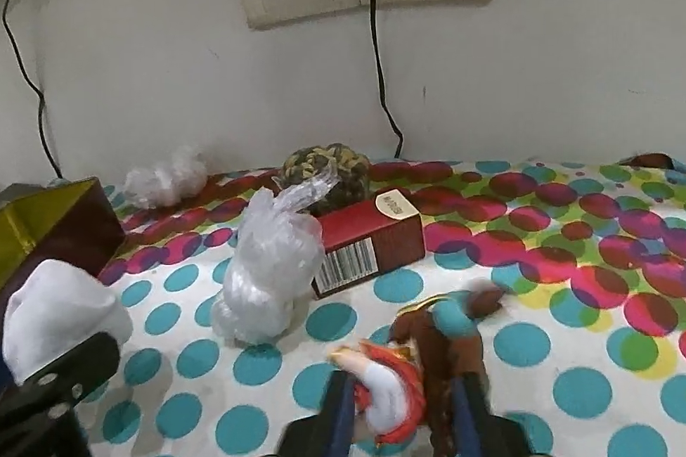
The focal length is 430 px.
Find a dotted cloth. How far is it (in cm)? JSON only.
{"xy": [680, 334], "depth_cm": 17.1}
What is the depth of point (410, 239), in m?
0.220
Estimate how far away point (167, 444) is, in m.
0.158
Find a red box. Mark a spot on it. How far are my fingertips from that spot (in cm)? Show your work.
Where the fingertips would meet: at (408, 393), depth ≈ 12.9 cm
Red box: at (376, 235), depth ≈ 20.9 cm
Ahead = object depth − fingertip depth = 20.9 − 12.9 = 8.0 cm
Right of the fingertips ≈ -1.5 cm
Down from the fingertips ≈ -5.5 cm
Total distance = √(ahead² + right² + down²) = √(8.0² + (-1.5)² + (-5.5)²) = 9.8 cm
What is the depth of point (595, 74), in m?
0.255
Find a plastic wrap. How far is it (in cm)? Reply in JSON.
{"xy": [278, 254], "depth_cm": 17.0}
